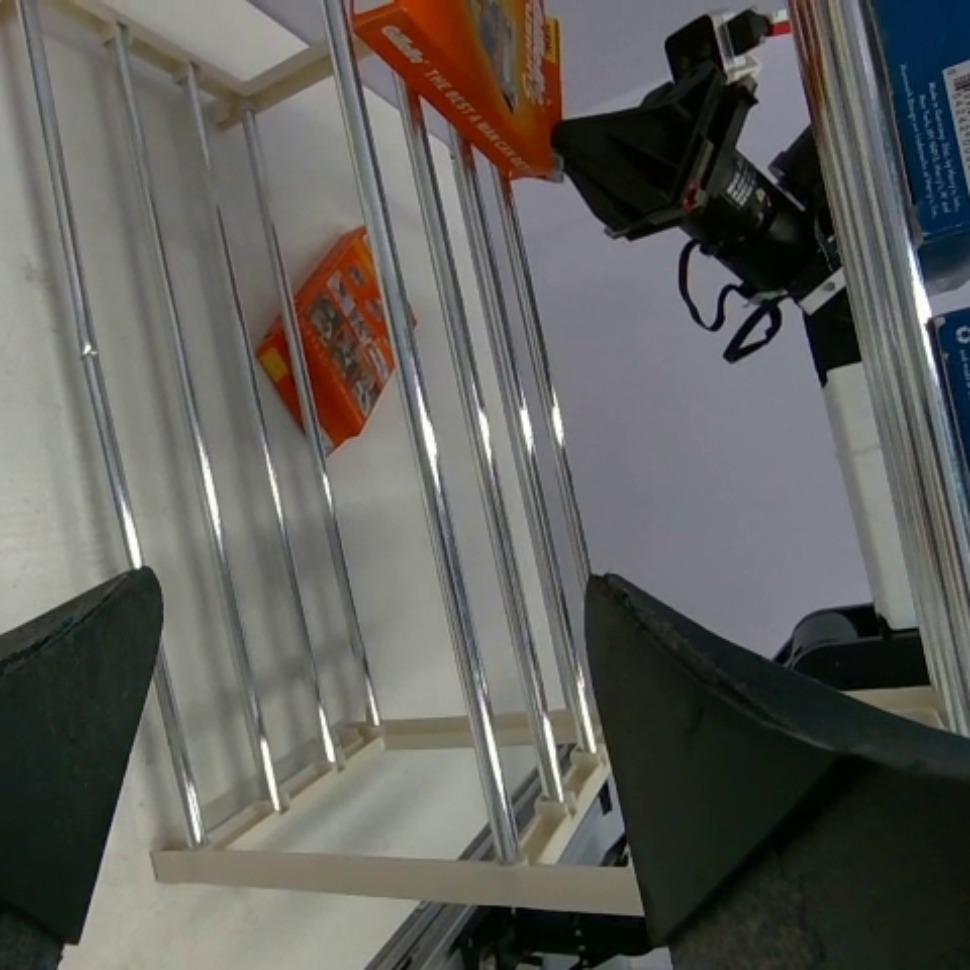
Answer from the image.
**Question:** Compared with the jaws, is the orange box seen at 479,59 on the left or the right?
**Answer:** right

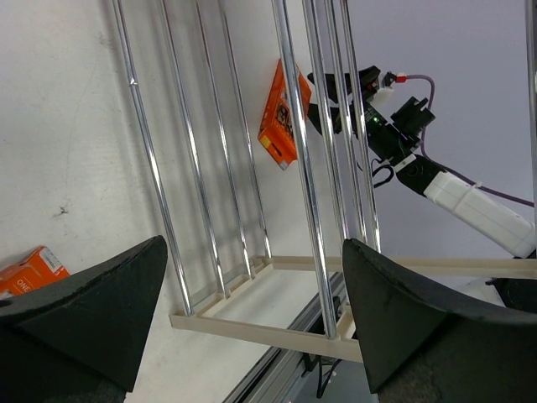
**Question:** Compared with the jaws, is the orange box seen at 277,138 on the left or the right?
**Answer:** right

